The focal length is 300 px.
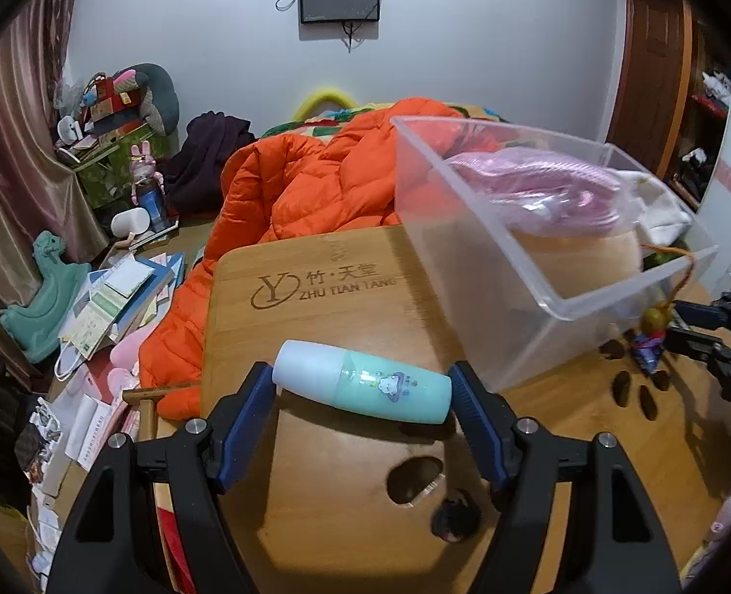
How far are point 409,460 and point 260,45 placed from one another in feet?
5.826

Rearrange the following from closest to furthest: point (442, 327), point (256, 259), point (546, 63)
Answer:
point (442, 327) < point (256, 259) < point (546, 63)

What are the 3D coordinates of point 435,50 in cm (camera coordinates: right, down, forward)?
(40.0, -138.5, 122.2)

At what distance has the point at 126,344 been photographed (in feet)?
1.379

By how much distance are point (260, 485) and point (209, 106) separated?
181.3cm

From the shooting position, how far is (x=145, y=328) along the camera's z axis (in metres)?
0.459

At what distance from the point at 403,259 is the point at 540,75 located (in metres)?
2.160

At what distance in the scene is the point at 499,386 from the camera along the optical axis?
4.81 inches

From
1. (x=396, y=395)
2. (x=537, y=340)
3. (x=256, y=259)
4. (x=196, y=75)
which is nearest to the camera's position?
(x=537, y=340)

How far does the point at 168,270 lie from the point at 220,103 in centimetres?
129.7

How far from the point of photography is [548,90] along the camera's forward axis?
1.392 meters

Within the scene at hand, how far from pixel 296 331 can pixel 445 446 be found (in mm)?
93

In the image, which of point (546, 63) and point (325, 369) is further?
point (546, 63)

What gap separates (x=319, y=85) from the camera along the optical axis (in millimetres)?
1321

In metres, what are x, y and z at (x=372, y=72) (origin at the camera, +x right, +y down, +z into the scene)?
(0.040, -1.235, 1.305)

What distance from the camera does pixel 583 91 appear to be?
135.8 cm

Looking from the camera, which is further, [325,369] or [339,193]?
[339,193]

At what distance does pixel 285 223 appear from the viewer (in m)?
0.265

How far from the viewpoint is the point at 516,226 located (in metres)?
0.094

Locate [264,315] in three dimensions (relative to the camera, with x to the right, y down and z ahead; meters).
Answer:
(-0.056, 0.010, 0.158)

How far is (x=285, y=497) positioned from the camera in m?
0.100

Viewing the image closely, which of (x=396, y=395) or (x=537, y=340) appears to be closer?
(x=537, y=340)

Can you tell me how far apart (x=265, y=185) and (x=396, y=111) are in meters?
0.185
